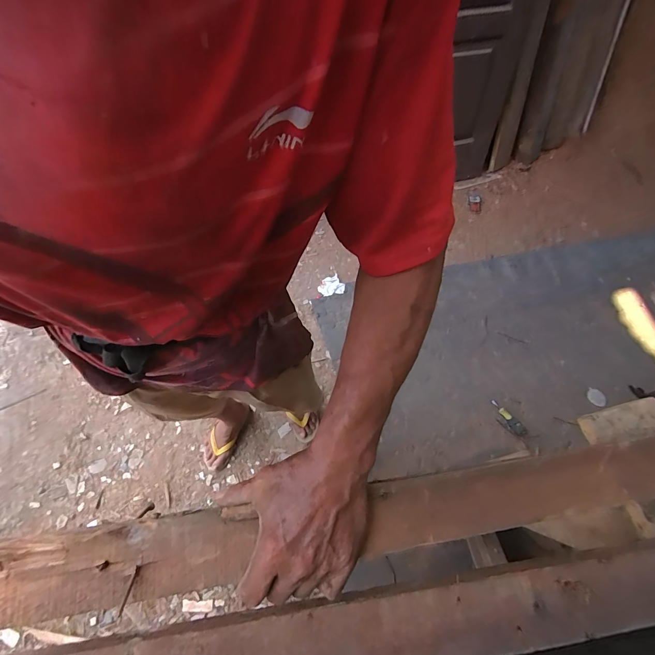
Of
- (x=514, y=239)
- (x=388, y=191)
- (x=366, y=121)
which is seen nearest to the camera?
(x=366, y=121)

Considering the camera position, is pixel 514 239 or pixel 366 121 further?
pixel 514 239

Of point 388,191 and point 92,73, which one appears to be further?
point 388,191

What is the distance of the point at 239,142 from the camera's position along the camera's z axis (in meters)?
0.178

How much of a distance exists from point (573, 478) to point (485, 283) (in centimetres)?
123.6

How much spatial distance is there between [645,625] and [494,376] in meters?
1.024

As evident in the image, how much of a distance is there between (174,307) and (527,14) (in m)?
1.514

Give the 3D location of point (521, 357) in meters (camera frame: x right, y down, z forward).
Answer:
(0.747, 0.116, 1.294)

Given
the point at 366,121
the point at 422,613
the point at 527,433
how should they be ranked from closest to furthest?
the point at 366,121, the point at 422,613, the point at 527,433

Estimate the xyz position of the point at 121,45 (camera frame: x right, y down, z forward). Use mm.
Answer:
(-76, -104, 124)

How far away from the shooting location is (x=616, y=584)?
0.318 m

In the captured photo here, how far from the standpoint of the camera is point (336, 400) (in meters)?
0.304

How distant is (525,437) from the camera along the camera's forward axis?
1.150 meters

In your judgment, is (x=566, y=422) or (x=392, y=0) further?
(x=566, y=422)

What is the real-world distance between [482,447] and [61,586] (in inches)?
46.21

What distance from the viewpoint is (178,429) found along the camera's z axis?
1186mm

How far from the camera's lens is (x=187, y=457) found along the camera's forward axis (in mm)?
1151

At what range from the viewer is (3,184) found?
0.505ft

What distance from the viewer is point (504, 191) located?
151.7cm

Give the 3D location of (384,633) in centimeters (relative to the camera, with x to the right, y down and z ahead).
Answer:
(5.0, 26.9, 29.6)

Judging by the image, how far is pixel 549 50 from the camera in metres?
1.183

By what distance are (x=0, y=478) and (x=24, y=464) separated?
75 mm

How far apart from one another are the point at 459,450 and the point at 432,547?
0.309m
